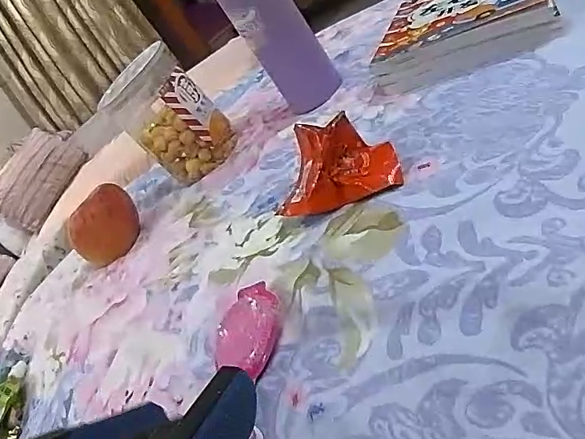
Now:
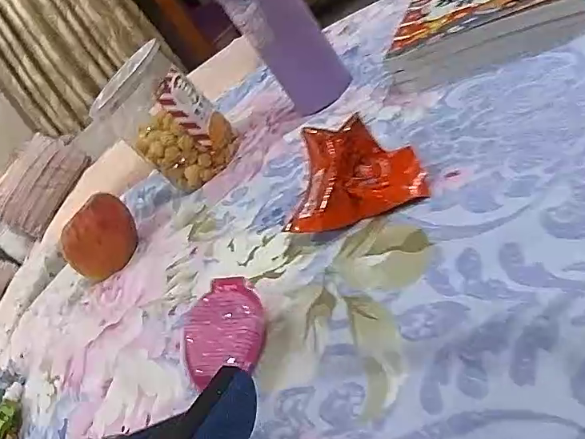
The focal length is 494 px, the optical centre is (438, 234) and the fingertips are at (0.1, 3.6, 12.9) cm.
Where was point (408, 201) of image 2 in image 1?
[385, 188]
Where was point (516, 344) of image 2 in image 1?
[465, 302]
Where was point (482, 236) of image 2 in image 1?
[444, 216]
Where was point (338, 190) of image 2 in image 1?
[325, 179]
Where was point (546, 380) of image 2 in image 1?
[488, 330]
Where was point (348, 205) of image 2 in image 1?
[333, 192]
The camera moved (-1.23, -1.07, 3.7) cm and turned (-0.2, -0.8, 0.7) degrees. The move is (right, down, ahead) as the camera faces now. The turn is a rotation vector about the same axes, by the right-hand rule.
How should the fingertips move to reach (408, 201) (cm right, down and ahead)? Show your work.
In image 1: (385, 188)
Lens distortion: small
With the camera's turn undone = (385, 188) rotated by (0.2, 0.8, -0.7) degrees = (391, 187)
Parallax in x = 391 - 408 = -17 px
Pixels from centre = 391 - 438 = -47 px
Depth = (focal length * move right - pixels from centre * move ahead) / parallax = (494 * (-1.23) - (-47) * 3.7) / (-17) = (-607.62 - (-173.9)) / (-17) = -433.72 / (-17) = 25.5 cm
Right of the camera = (x - centre x) * depth / focal length = (408 - 438) * 25.5 / 494 = -1.5 cm
Down from the camera = (y - centre y) * depth / focal length = (201 - 234) * 25.5 / 494 = -1.7 cm
From the fingertips = (right, down, depth) - fingertips = (-1.5, -1.7, 25.5) - (0.1, 3.6, 12.9) = (-1.6, -5.3, 12.6) cm
Between the fingers? no
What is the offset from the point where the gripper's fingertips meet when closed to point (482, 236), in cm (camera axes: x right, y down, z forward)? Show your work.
In image 1: (444, 216)
Lens distortion: small
With the camera's turn undone = (444, 216) rotated by (0.2, 0.8, -0.7) degrees = (451, 214)
Parallax in x = 451 - 482 = -31 px
Pixels from centre = 451 - 438 = 13 px
Depth = (focal length * move right - pixels from centre * move ahead) / parallax = (494 * (-1.23) - 13 * 3.7) / (-31) = (-607.62 - 48.1) / (-31) = -655.72 / (-31) = 21.2 cm
Right of the camera = (x - centre x) * depth / focal length = (482 - 438) * 21.2 / 494 = 1.9 cm
Down from the camera = (y - centre y) * depth / focal length = (236 - 234) * 21.2 / 494 = 0.1 cm
From the fingertips = (right, down, depth) - fingertips = (1.9, 0.1, 21.2) - (0.1, 3.6, 12.9) = (1.8, -3.5, 8.3) cm
Between the fingers? no
